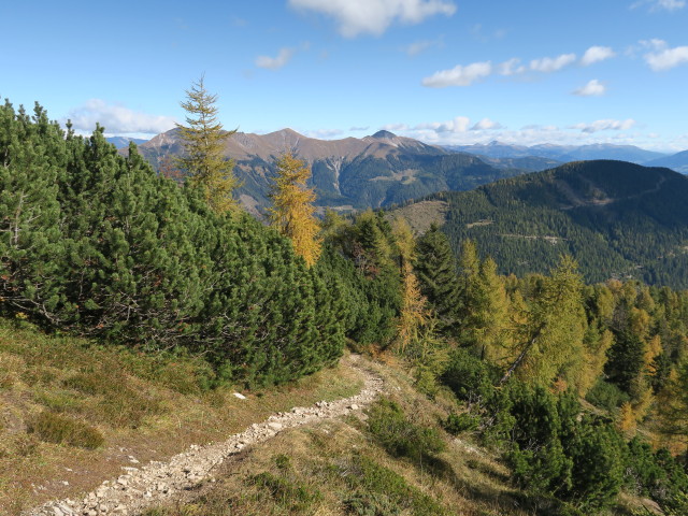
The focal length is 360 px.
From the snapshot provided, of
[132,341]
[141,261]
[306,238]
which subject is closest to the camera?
[141,261]

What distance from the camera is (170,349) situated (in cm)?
1331

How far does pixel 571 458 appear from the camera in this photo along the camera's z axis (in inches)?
561

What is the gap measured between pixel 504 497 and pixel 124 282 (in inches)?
623

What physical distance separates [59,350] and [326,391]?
1182 centimetres

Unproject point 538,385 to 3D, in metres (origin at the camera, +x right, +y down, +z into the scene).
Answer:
(10.30, 6.76, 19.36)

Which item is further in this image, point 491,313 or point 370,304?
point 491,313

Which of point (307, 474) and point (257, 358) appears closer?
point (307, 474)

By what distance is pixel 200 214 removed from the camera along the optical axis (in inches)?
632

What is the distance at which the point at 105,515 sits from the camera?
7.03 meters

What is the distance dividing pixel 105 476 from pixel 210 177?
25.6 m

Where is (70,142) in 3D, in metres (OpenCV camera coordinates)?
(-9.68, -4.09, 12.91)

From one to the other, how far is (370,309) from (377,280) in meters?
7.33

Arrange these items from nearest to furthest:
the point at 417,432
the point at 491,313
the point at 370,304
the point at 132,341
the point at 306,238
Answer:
the point at 132,341 < the point at 417,432 < the point at 306,238 < the point at 370,304 < the point at 491,313

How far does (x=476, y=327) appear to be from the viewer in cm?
4388

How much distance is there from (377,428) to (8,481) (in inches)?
503

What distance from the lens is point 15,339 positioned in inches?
423

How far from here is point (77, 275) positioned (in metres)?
10.7

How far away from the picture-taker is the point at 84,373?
10883 millimetres

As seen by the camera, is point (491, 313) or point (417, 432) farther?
point (491, 313)

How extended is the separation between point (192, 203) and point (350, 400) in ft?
40.8

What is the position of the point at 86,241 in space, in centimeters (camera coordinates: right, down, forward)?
(-721, -47, 1021)

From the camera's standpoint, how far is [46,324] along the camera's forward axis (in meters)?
11.6
